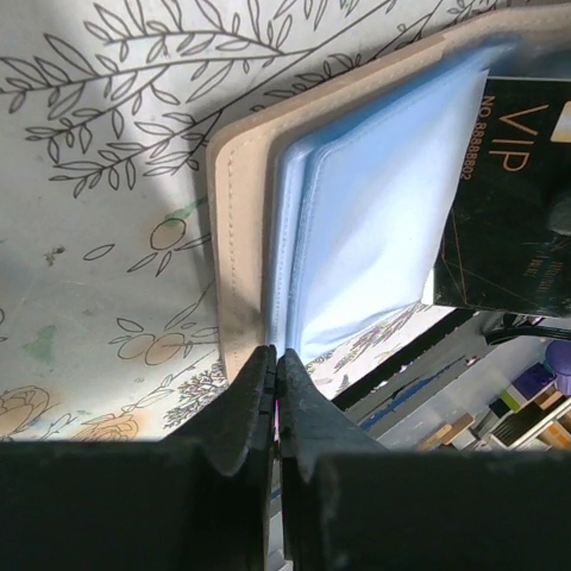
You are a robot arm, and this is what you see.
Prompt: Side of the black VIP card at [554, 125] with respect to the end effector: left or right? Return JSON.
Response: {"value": "right"}

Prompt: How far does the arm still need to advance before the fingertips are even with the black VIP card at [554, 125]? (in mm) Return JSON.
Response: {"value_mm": 31}

